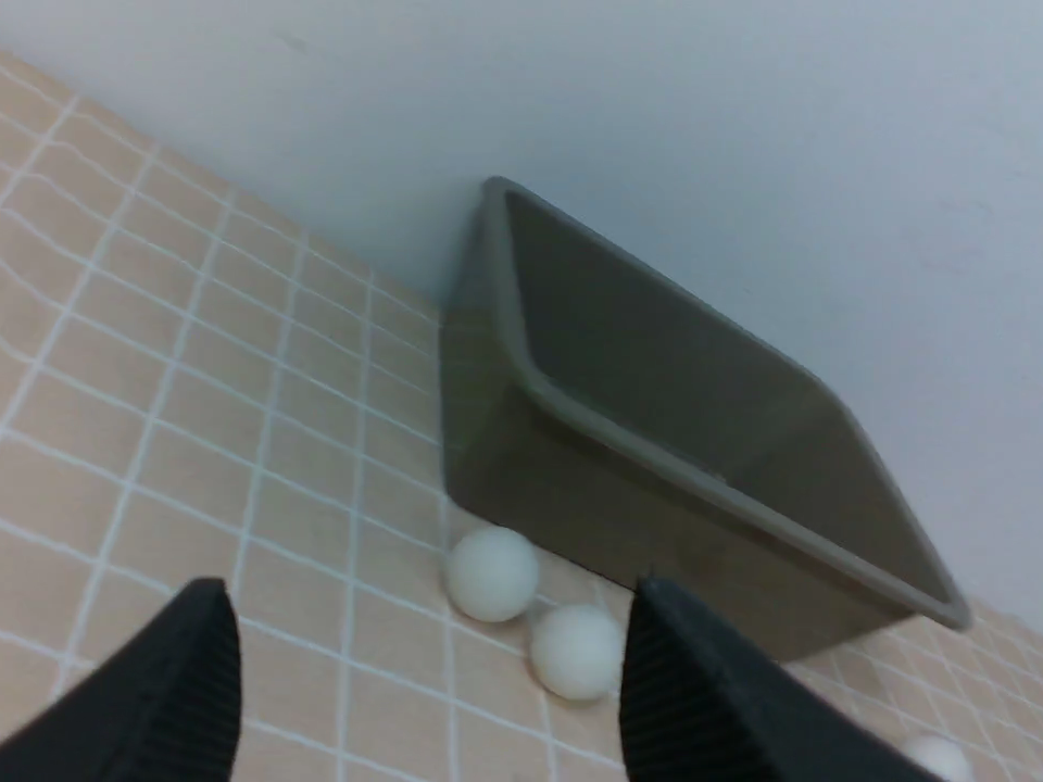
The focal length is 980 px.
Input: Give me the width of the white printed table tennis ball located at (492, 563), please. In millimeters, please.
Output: Just about 38 millimeters.
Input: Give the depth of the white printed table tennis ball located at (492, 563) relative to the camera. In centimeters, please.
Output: I'd estimate 40.4 centimeters.
